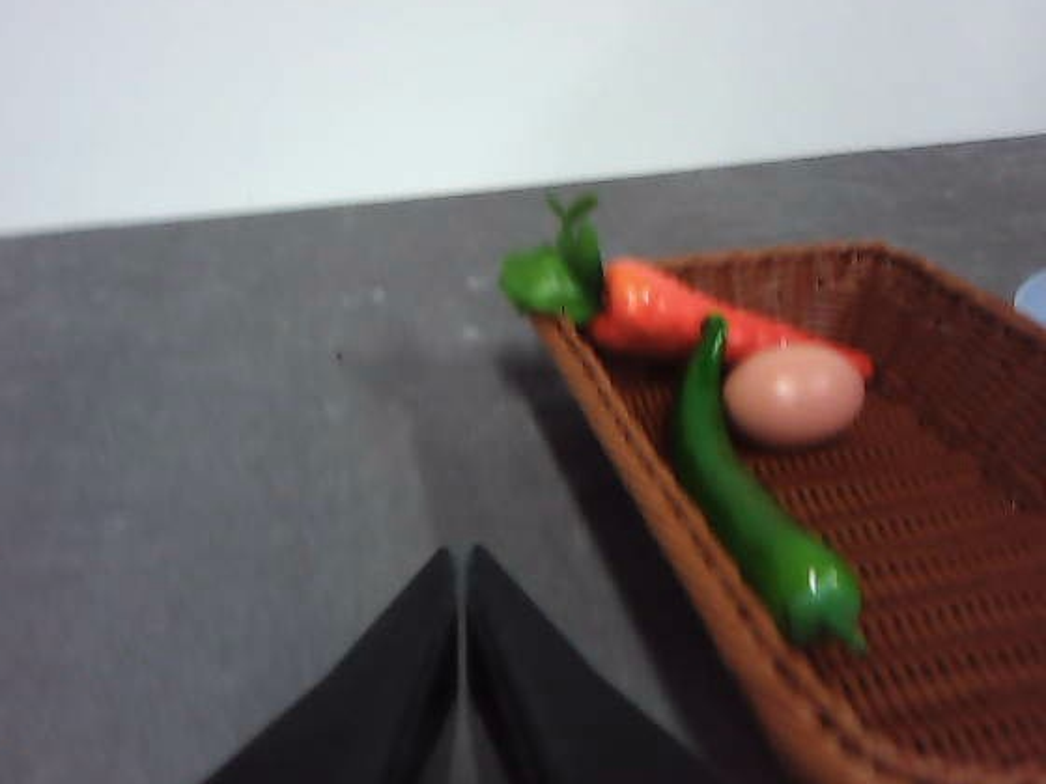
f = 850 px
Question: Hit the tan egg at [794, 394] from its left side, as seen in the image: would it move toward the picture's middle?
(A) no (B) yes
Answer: A

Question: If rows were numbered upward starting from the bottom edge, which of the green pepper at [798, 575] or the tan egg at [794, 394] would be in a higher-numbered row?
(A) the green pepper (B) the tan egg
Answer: B

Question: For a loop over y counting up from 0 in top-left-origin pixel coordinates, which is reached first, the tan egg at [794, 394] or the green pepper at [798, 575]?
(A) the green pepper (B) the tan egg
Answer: B

